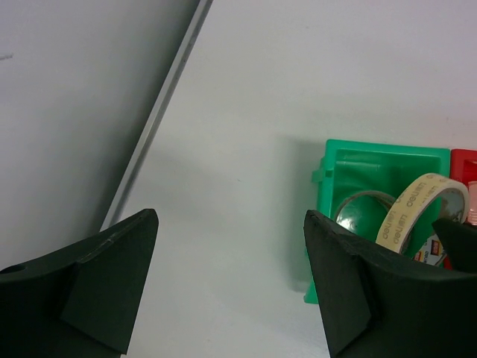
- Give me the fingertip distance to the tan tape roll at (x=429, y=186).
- Around 0.161 m
